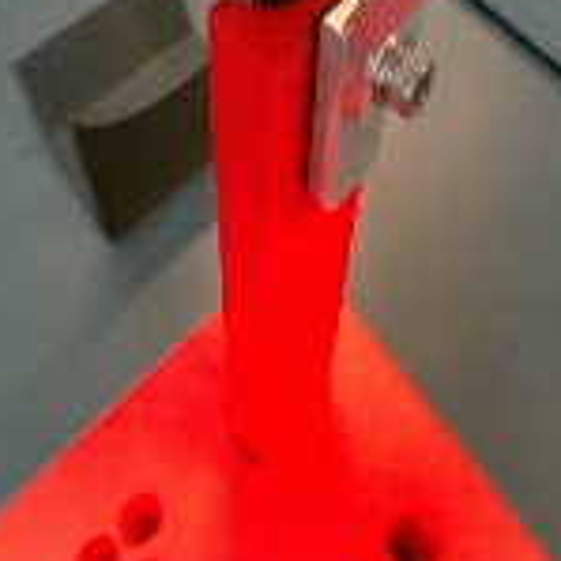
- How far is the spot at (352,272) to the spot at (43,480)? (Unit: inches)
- ~7.1 in
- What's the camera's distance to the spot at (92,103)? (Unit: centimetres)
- ~38.5 cm
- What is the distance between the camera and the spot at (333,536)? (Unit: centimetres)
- ~22.7 cm
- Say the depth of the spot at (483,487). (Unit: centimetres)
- ~23.4 cm
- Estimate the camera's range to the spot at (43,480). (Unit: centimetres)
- ~23.7 cm
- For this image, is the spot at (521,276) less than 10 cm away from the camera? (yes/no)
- no
